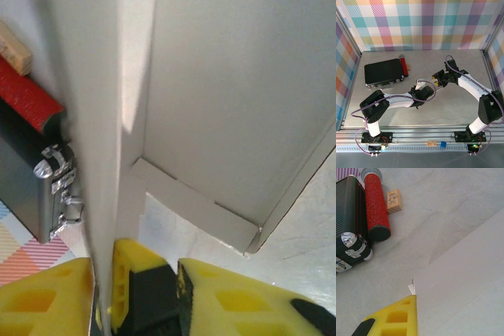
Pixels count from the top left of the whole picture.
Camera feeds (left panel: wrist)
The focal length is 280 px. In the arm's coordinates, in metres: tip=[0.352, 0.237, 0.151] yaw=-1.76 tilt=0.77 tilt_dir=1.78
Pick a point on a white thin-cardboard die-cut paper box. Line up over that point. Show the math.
White thin-cardboard die-cut paper box: pixel (99, 103)
Spot straight below the gripper: (281, 112)
Offset right in the image ≈ -0.161 m
Offset up in the image ≈ -0.051 m, after correcting for the viewing angle (in raw pixels, the point is above the landing spot)
Image right, in the arm's axes = (cos(yaw), sin(yaw)) = (cos(-1.76), sin(-1.76)) = (-0.188, -0.982)
Image up, in the arm's axes = (-sin(yaw), cos(yaw)) = (0.982, -0.188)
Move = offset right × image right + offset up × image up = -0.161 × (-0.188, -0.982) + (-0.051) × (0.982, -0.188) = (-0.020, 0.168) m
Target = tip + move = (0.352, 0.237) + (-0.020, 0.168) = (0.332, 0.405) m
Distance to move = √((-0.020)² + 0.168²) = 0.169 m
Already lined up (within 0.02 m)? 0.169 ≥ 0.02, so no
